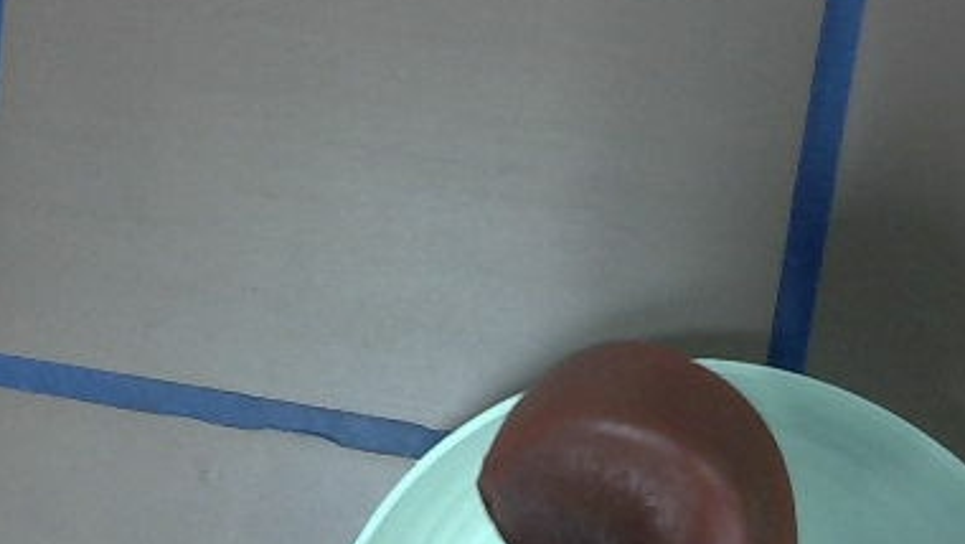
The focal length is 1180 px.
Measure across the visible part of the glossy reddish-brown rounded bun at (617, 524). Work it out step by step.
Physical span ~ 4.4 cm
Opposite edges: (503, 536), (794, 508)
Span in the image = sqrt((794 - 503)**2 + (536 - 508)**2) = 292 px
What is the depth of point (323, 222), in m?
0.33
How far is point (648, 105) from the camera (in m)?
0.32
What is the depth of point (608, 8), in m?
0.31
